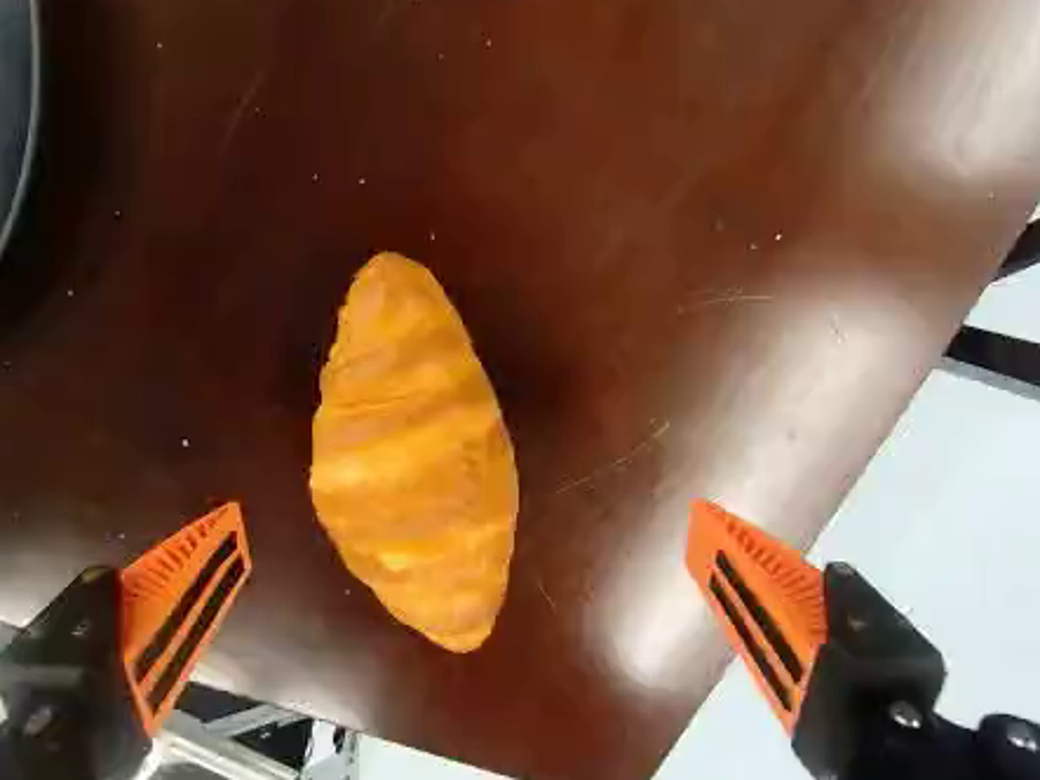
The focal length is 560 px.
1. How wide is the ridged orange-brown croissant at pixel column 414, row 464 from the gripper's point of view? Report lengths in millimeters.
About 63 mm
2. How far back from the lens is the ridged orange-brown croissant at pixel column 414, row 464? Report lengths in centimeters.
About 16.3 cm
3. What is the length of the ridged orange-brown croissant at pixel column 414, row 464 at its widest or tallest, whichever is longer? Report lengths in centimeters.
About 11.3 cm
